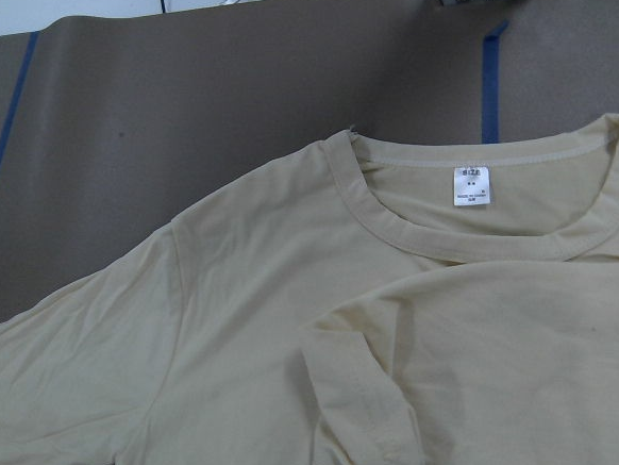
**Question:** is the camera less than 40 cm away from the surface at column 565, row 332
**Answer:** Yes.

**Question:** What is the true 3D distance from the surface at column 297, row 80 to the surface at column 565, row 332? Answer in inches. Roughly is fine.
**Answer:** About 10 in.

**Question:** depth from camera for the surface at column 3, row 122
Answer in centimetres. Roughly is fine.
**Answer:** About 43 cm.

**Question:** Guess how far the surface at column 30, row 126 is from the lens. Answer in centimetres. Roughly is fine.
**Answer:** About 42 cm.

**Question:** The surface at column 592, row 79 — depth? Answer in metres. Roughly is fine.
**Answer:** About 0.31 m.

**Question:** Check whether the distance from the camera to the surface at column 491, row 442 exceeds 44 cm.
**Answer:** No.

